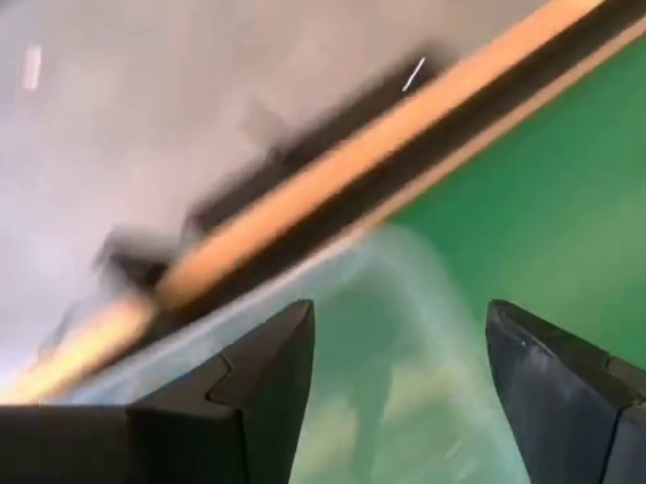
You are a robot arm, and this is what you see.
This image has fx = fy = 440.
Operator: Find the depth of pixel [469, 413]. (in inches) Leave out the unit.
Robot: 9.6
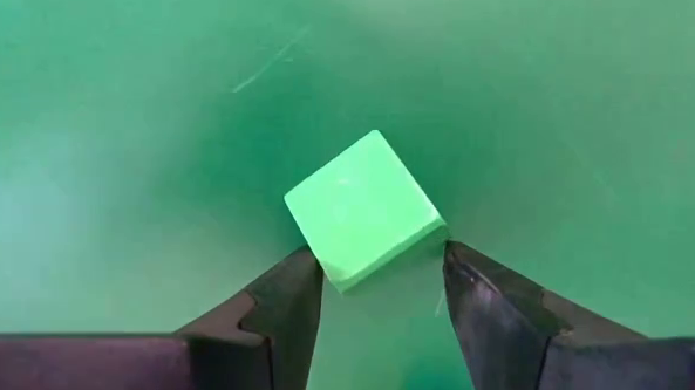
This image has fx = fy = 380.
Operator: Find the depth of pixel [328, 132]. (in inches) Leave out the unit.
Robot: 3.8
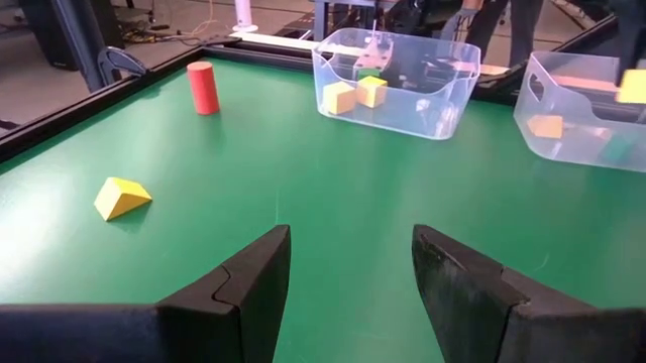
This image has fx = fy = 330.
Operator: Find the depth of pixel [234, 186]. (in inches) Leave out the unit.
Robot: 12.5
